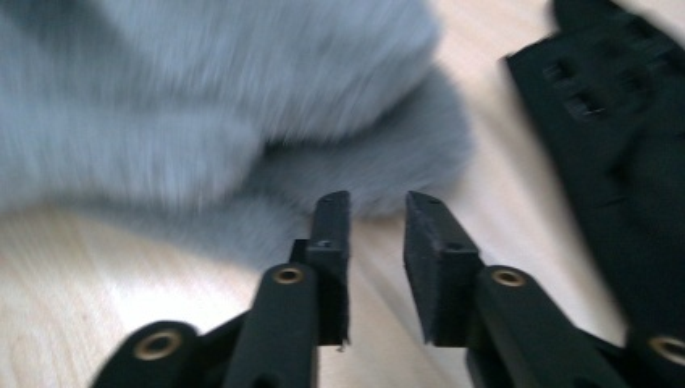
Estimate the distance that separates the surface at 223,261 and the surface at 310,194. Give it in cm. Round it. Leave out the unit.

5

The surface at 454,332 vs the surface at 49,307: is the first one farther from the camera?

nope

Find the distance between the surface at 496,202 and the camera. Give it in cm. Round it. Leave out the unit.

15

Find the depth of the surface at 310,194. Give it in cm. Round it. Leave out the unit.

12

